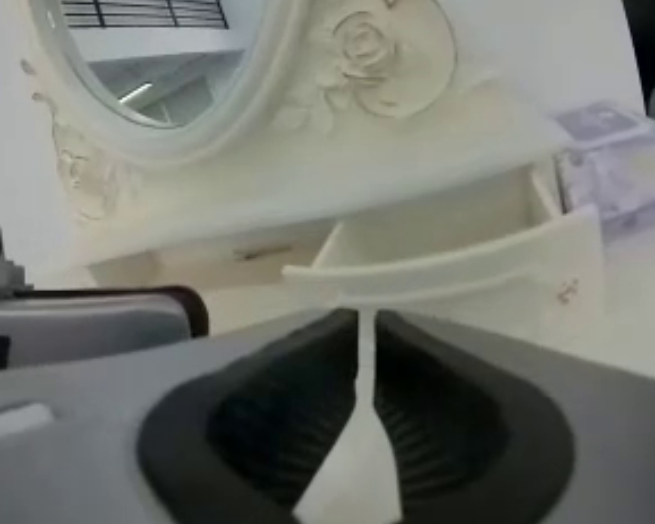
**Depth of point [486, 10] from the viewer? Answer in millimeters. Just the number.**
239

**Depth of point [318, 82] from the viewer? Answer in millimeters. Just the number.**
314

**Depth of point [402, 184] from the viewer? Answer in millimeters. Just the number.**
214

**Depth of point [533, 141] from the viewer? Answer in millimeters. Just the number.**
182

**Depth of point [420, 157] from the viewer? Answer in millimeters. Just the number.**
328

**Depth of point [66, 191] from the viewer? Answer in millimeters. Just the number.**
533

